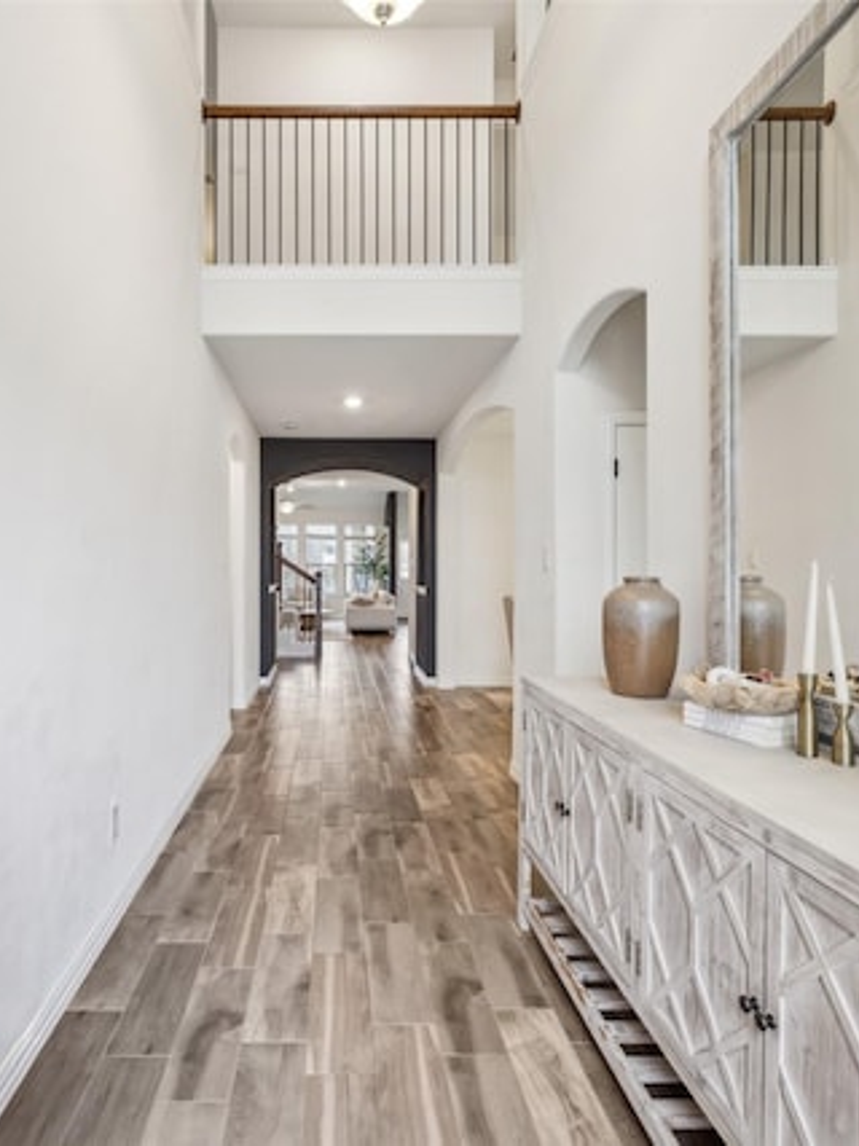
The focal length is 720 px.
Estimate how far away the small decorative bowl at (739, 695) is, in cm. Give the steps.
Opposite edges: (681, 684), (796, 702)
Real span ≈ 25.6 cm
Span in the image = √((796 - 681)² + (702 - 684)²) = 116 px
Depth = focal length · real span / span in the image = 720 · 25.6 / 116 = 158.9 cm
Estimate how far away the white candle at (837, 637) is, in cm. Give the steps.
Opposite edges: (828, 582), (844, 706)
Real span ≈ 25.1 cm
Span in the image = √((844 - 828)² + (706 - 582)²) = 125 px
Depth = focal length · real span / span in the image = 720 · 25.1 / 125 = 144.6 cm
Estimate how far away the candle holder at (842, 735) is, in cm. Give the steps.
Opposite edges: (841, 703), (843, 766)
Real span ≈ 12.3 cm
Span in the image = √((843 - 841)² + (766 - 703)²) = 63 px
Depth = focal length · real span / span in the image = 720 · 12.3 / 63 = 140.6 cm
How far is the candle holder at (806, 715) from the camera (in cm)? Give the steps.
Opposite edges: (807, 672), (807, 758)
Real span ≈ 17.8 cm
Span in the image = 758 - 672 = 86 px
Depth = focal length · real span / span in the image = 720 · 17.8 / 86 = 149.0 cm
